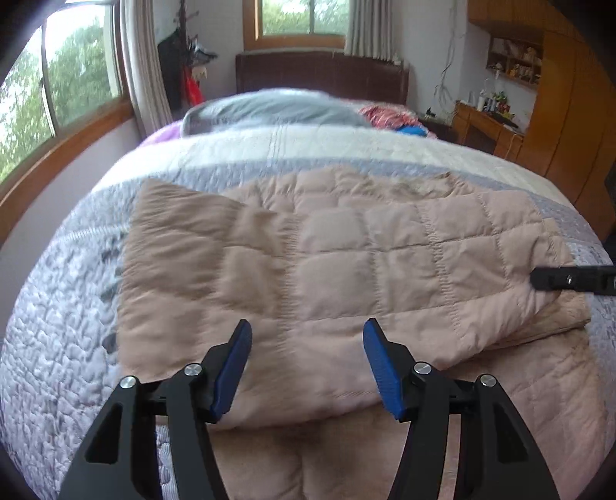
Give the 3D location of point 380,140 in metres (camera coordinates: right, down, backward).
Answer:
(0.149, -0.249, -0.422)

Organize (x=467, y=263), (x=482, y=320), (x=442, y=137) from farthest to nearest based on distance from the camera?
(x=442, y=137)
(x=467, y=263)
(x=482, y=320)

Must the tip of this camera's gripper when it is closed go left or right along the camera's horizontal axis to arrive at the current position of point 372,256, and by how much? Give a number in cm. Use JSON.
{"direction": "right", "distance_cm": 4.8}

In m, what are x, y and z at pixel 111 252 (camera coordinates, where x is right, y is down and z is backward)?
(-0.243, -0.012, -0.219)

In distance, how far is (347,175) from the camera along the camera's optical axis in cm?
28.2

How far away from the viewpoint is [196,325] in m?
0.13

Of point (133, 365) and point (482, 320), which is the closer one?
point (133, 365)

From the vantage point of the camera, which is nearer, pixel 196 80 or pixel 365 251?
pixel 365 251

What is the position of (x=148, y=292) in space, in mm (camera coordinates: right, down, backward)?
(-102, 19, -126)

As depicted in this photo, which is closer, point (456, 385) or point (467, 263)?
point (456, 385)

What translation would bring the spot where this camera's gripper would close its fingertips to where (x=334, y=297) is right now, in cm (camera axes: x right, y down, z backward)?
(1.8, -1.2, -2.6)

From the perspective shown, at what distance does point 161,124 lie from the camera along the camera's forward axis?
1.26m

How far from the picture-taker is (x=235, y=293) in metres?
0.15

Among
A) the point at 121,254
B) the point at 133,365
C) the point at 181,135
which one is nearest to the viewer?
the point at 133,365

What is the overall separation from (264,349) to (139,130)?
1859mm

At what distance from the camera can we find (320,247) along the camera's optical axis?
181 mm

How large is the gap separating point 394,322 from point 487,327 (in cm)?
7.7

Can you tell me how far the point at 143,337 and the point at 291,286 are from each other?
4.08 inches

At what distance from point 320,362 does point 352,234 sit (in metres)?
0.10

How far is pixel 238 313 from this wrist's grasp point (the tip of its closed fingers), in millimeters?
44

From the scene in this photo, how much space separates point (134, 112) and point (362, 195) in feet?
5.88

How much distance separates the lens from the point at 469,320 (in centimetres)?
14.0

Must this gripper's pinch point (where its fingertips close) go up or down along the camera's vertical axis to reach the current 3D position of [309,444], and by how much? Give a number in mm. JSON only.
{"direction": "down", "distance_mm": 77}

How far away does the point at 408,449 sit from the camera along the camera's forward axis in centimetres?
4.2

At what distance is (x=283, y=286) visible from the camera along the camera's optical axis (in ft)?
0.54

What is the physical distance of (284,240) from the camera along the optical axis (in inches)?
7.45

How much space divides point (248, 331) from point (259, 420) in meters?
0.06
